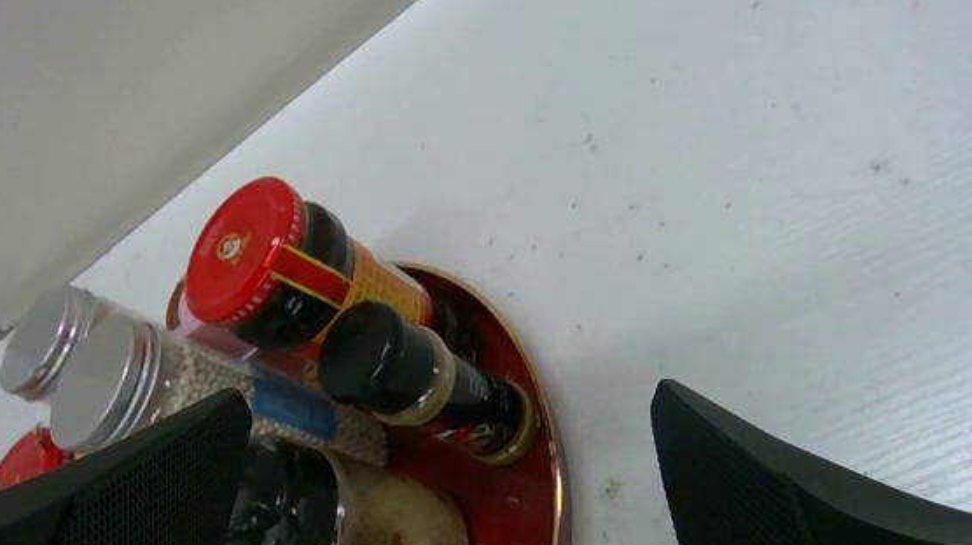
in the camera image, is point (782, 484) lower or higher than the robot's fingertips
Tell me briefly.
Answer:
Point (782, 484) is lower in the camera image.
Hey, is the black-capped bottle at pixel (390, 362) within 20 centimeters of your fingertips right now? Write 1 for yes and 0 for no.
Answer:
1
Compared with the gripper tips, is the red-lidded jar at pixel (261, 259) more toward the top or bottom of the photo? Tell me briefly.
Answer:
The red-lidded jar at pixel (261, 259) is nearer the top of the photo than the gripper tips.
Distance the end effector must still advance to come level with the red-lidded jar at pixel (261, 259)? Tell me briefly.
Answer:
The red-lidded jar at pixel (261, 259): 10.2 centimeters.
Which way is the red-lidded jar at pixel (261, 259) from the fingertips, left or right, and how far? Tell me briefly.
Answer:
7.4 centimeters left, approximately.
